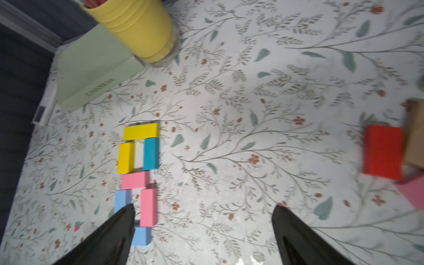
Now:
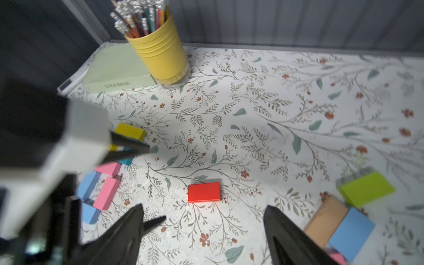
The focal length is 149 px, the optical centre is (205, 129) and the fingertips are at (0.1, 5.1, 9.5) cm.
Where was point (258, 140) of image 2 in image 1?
[298, 77]
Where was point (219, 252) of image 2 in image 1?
[306, 214]
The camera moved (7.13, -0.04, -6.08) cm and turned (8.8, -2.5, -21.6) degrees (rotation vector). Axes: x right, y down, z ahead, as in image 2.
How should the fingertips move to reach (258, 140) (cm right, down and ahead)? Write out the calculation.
In image 1: (298, 77)
Lens distortion: small
Corrected for the turn = (298, 77) rotated by (-8.8, 2.5, 21.6) degrees = (314, 139)
Shift in x = 314 - 258 = 56 px
Pixels from centre = 314 - 205 = 109 px
Depth = (focal length * move right - pixels from centre * move ahead) / shift = (149 * 7.13 - 109 * (-6.08)) / 56 = (1062.37 - (-662.72)) / 56 = 1725.09 / 56 = 30.8 cm
Right of the camera ~ 10.8 cm
Down from the camera ~ 2.0 cm
From the fingertips = (right, down, depth) - fingertips = (10.8, 2.0, 30.8) - (0.1, 5.1, 9.5) = (10.7, -3.1, 21.3) cm
Is that point where the fingertips would close? no
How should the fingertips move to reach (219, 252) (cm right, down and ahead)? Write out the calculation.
In image 1: (306, 214)
Lens distortion: small
Corrected for the turn = (306, 214) rotated by (-8.8, 2.5, 21.6) degrees = (280, 290)
Shift in x = 280 - 219 = 61 px
Pixels from centre = 280 - 205 = 75 px
Depth = (focal length * move right - pixels from centre * move ahead) / shift = (149 * 7.13 - 75 * (-6.08)) / 61 = (1062.37 - (-456)) / 61 = 1518.37 / 61 = 24.9 cm
Right of the camera ~ 2.2 cm
Down from the camera ~ 19.3 cm
From the fingertips = (right, down, depth) - fingertips = (2.2, 19.3, 24.9) - (0.1, 5.1, 9.5) = (2.1, 14.2, 15.4) cm
Is that point where the fingertips would close? no
